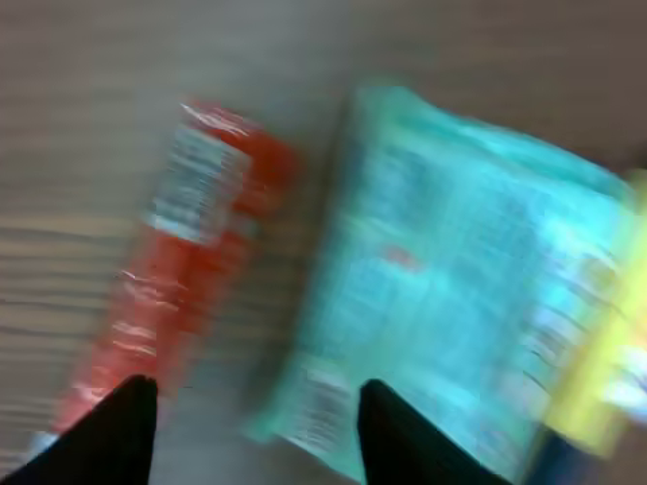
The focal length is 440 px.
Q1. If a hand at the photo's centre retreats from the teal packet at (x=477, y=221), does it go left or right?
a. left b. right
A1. a

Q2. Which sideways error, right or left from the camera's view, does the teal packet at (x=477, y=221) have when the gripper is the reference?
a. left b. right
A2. b

